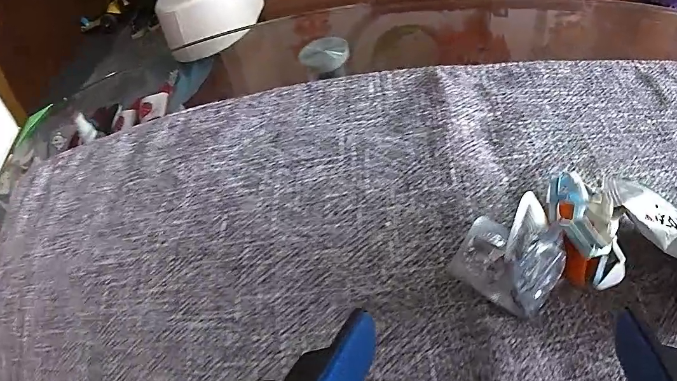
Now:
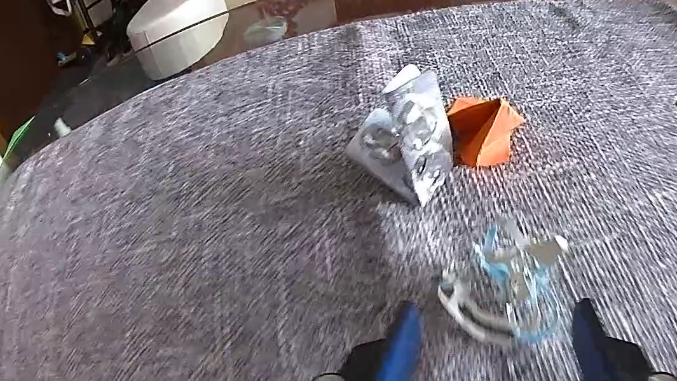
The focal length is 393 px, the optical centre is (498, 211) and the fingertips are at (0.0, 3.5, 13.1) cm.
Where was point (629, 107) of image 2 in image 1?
out of view
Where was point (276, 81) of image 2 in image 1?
[347, 131]
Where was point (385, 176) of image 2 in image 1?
[492, 293]
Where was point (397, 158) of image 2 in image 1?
[504, 273]
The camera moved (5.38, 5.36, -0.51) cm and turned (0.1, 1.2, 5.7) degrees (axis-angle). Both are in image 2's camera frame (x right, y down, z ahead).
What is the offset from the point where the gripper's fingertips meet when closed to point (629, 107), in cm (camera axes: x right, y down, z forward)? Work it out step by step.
Same point in image 1: out of view, so can't triangulate
Depth by eye ≈ 24.8 cm
Right of the camera ≈ 8.8 cm
Down from the camera ≈ -7.0 cm
Offset = (right, down, depth) - fingertips = (8.8, -7.0, 24.8) - (0.0, 3.5, 13.1) = (8.8, -10.5, 11.7) cm
Is that point where the fingertips would close? no
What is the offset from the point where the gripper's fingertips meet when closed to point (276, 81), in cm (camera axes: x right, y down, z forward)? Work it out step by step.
Same point in image 1: (347, 131)
Lens distortion: too large to triangulate
Depth by eye ≈ 23.8 cm
Right of the camera ≈ -16.0 cm
Down from the camera ≈ -9.4 cm
Offset = (right, down, depth) - fingertips = (-16.0, -9.4, 23.8) - (0.0, 3.5, 13.1) = (-16.0, -12.9, 10.7) cm
Is that point where the fingertips would close? no
